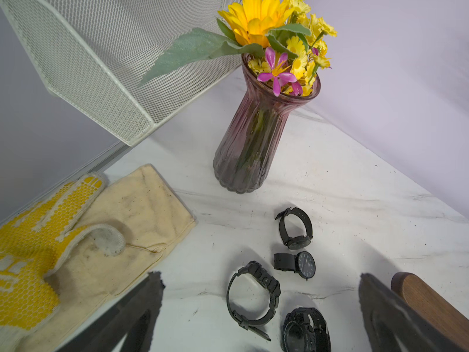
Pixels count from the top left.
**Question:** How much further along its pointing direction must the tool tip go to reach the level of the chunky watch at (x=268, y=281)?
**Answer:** 4.7 in

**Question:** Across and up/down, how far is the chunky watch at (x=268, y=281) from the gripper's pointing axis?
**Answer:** right by 0.3 in, down by 6.4 in

